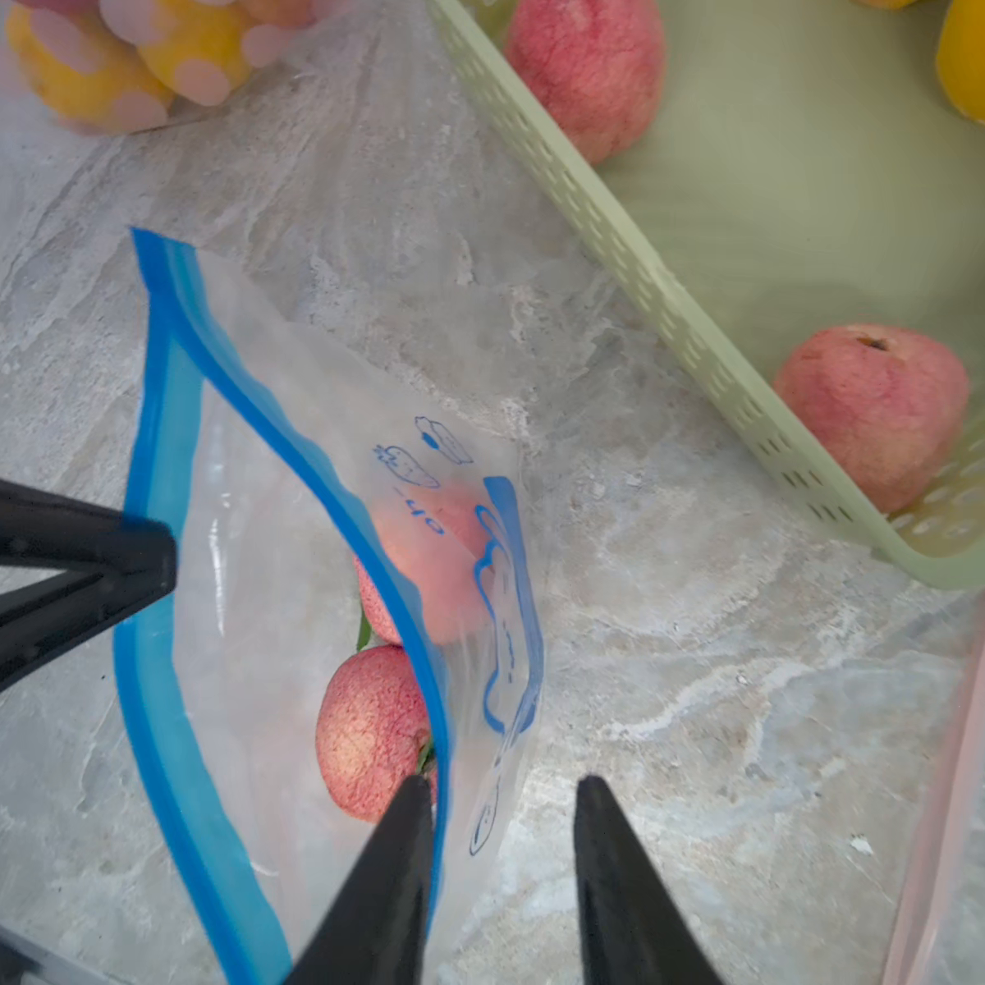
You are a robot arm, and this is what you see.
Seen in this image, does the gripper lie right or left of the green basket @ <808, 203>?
left
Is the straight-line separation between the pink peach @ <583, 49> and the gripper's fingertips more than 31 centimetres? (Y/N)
N.
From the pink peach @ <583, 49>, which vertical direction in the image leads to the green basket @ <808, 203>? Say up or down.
down
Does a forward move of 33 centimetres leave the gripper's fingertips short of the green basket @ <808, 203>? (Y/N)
N.
